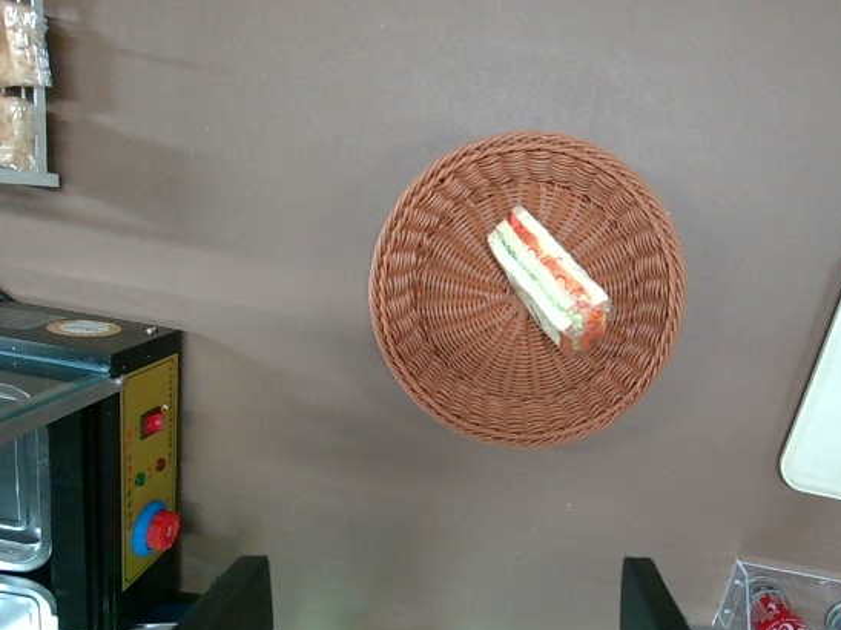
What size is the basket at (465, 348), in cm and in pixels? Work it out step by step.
Physical size ≈ 29.0 cm
Opposite edges: (527, 132), (527, 445)
Size in pixels = 445 − 132 = 313 px
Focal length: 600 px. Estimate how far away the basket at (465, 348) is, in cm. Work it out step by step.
Distance = focal length × physical size / size in pixels = 600 × 29.0 / 313 = 55.6 cm
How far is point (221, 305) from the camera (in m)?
0.627
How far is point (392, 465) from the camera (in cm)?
66.9
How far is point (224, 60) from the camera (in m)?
0.562
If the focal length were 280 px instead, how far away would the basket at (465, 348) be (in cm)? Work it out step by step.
Distance = focal length × physical size / size in pixels = 280 × 29.0 / 313 = 25.9 cm
